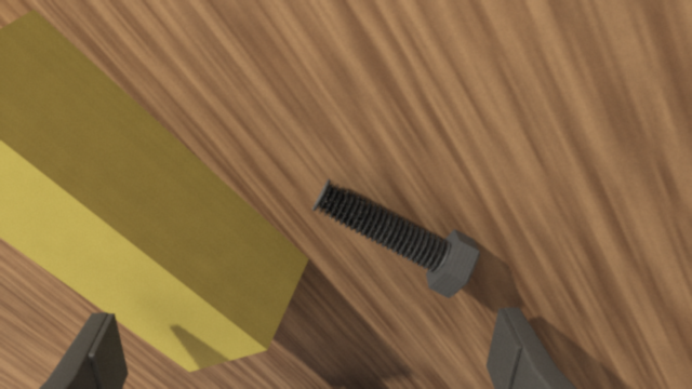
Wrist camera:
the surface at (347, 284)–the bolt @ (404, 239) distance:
45 millimeters
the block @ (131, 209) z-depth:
135 millimeters
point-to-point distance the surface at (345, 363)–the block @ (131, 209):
115 millimeters
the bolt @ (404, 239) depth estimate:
138 millimeters
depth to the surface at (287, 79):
128 millimeters
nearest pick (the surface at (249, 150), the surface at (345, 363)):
the surface at (249, 150)
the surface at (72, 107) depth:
134 millimeters
